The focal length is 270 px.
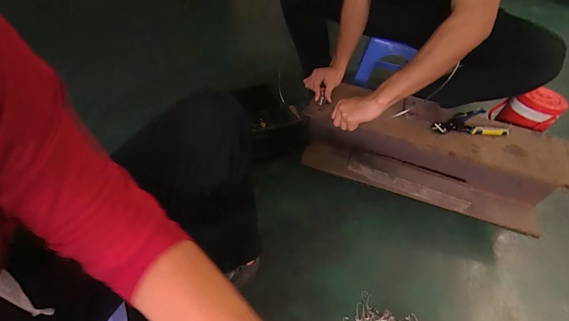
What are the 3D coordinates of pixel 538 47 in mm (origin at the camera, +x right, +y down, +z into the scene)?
(610, -273, 656)

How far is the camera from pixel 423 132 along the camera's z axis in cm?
75.6

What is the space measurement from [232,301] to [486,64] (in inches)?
33.31

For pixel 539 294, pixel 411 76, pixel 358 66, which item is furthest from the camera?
pixel 358 66

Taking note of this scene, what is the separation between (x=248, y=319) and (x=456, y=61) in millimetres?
615

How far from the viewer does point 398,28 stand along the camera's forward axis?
3.558 feet

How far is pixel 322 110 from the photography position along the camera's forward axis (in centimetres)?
77.5

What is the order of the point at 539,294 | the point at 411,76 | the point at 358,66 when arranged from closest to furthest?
the point at 411,76 < the point at 539,294 < the point at 358,66

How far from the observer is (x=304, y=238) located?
2.357ft

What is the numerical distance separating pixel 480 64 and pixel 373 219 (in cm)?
50.3

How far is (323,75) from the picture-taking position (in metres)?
0.785

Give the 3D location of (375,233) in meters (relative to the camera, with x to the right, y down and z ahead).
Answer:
(0.246, 0.196, 0.735)

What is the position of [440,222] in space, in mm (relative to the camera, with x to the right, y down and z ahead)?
(445, 176, 781)

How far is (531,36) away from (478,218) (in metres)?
0.491

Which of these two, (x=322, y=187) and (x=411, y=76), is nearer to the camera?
(x=411, y=76)

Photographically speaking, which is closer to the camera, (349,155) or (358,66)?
(349,155)

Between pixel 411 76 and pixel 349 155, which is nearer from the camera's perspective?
pixel 411 76

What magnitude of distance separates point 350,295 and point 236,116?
70.9 cm

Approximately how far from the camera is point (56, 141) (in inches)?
7.25

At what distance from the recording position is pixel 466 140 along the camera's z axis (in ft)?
2.374

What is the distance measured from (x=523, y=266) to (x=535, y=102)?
0.482 m

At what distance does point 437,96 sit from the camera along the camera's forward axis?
805 mm

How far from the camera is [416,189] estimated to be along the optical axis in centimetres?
80.7
